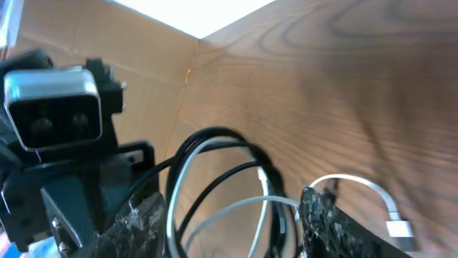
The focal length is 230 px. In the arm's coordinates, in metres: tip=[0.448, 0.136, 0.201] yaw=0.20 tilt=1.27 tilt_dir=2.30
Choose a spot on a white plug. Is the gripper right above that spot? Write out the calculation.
White plug: pixel (399, 229)
Going straight down, the gripper lands at: (444, 242)
Gap right in the image ≈ -0.029 m
Gap up in the image ≈ 0.012 m
Image right, in the arm's axes = (cos(yaw), sin(yaw)) = (cos(0.20), sin(0.20)) = (0.980, 0.199)
Image up, in the arm's axes = (-sin(yaw), cos(yaw)) = (-0.199, 0.980)
Move = gap right × image right + gap up × image up = -0.029 × (0.980, 0.199) + 0.012 × (-0.199, 0.980) = (-0.031, 0.006) m
New position = tip + move = (0.448, 0.136) + (-0.031, 0.006) = (0.417, 0.142) m
Distance to move = √((-0.031)² + 0.006²) = 0.032 m
Lined up (within 0.02 m)? 0.032 ≥ 0.02, so no
